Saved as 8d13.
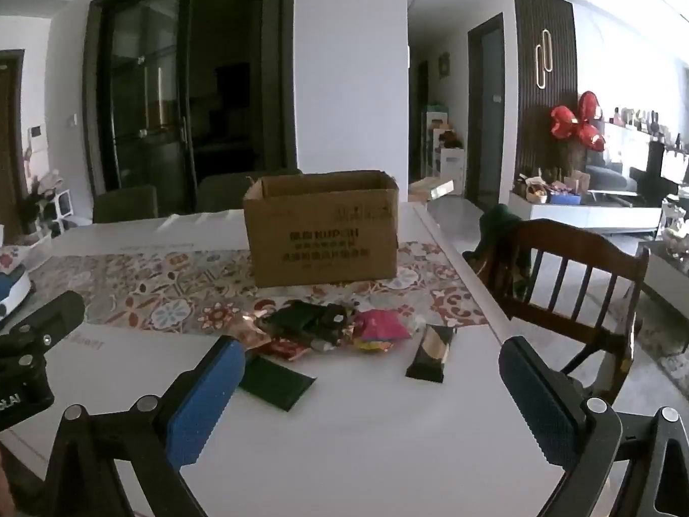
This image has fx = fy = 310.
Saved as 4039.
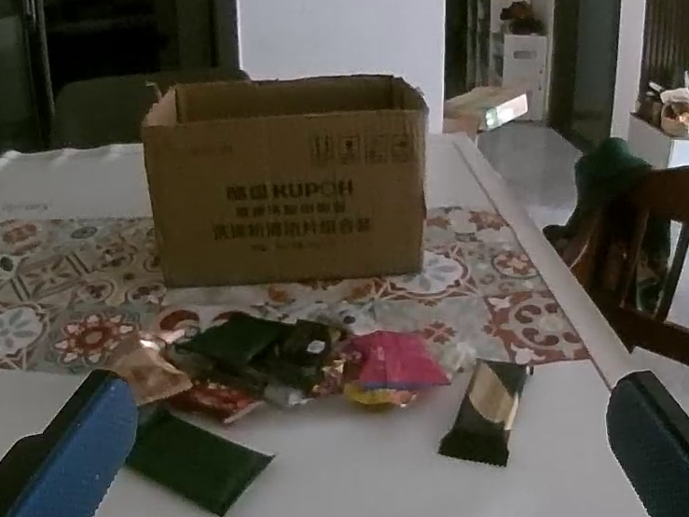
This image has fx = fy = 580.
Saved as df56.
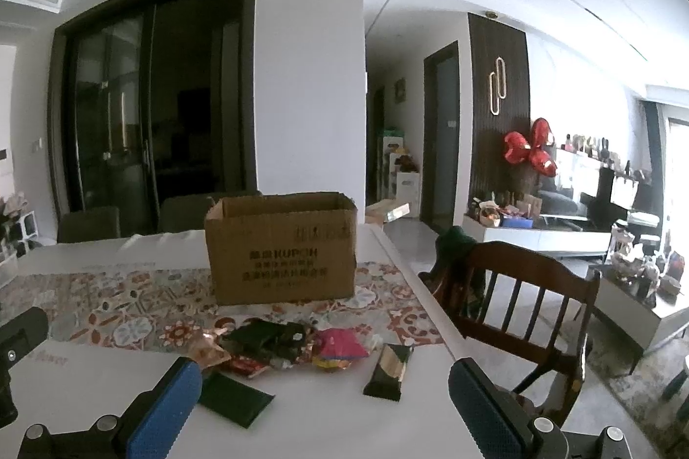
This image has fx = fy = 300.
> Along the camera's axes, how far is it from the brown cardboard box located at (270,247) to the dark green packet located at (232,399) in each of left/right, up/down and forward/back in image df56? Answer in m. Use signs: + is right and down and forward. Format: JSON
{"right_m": -0.018, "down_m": 0.173, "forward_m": -0.154}
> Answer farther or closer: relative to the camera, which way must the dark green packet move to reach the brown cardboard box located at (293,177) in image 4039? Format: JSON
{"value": "farther"}
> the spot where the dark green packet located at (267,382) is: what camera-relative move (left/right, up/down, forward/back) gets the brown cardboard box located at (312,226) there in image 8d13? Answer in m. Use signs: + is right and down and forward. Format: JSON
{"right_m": -0.024, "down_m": 0.172, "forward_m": -0.156}
